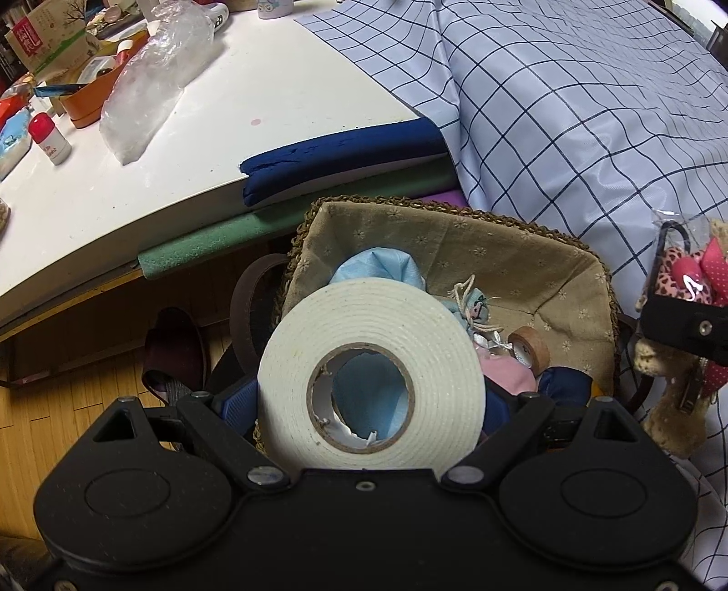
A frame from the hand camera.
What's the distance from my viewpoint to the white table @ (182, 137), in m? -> 0.295
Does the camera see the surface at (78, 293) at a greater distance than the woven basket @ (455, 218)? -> Yes.
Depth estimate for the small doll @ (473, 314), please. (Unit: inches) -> 9.3
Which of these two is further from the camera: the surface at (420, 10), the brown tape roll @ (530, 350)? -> surface at (420, 10)
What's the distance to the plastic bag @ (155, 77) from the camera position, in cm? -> 29.5
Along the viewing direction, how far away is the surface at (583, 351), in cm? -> 21.9
